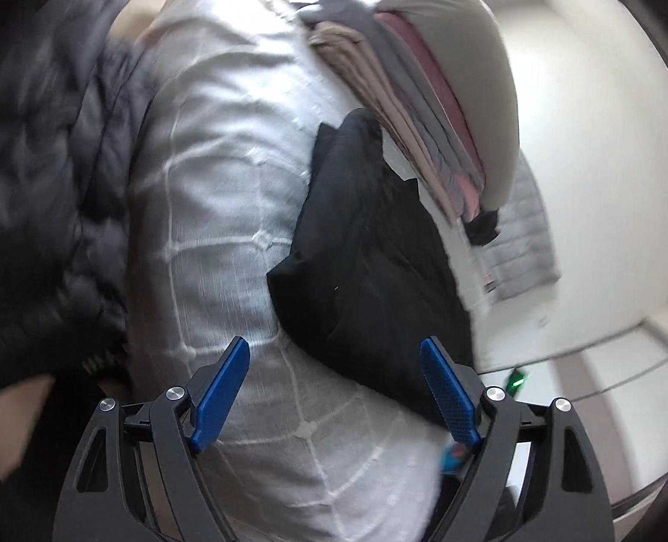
### Please report the distance between the lens and the point at x=381, y=94.
57.2 centimeters or so.

### Is the bedspread near x=216, y=215 nearer the camera than the point at x=510, y=242, or is it the reverse?
The bedspread near x=216, y=215 is nearer.

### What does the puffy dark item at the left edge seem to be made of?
It seems to be made of quilted, padded fabric.

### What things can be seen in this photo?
There is a black cloth, a silver-grey bedspread, a stack of folded fabrics, a pale pillow or cushion, a dark puffy item, a white wall, a tiled floor and two gripper fingers with blue pads.

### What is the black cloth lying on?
It is lying on a shiny silver-grey bedspread.

